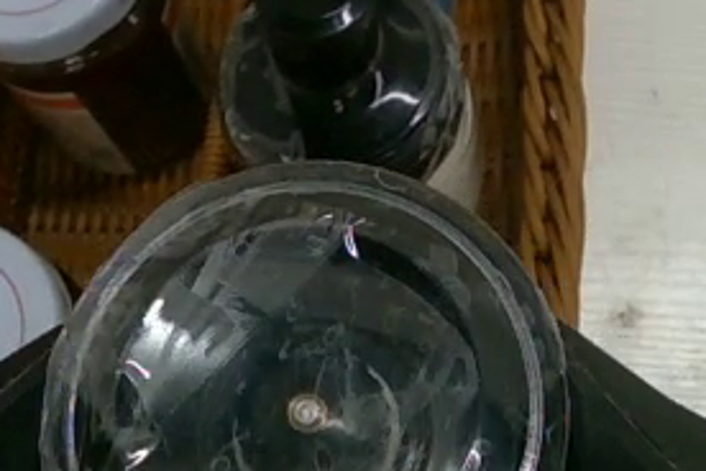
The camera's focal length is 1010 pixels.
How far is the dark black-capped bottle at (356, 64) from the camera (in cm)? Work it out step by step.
True span ≈ 5.5 cm
Endpoints: (232, 39), (465, 87)
Apparent span = √((465 - 232)² + (87 - 39)²) = 238 px
Depth = focal length × true span / apparent span = 1010 × 5.5 / 238 = 23.3 cm
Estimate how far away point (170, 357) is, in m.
0.120
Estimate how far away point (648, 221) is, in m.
0.333
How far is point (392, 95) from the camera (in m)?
0.224
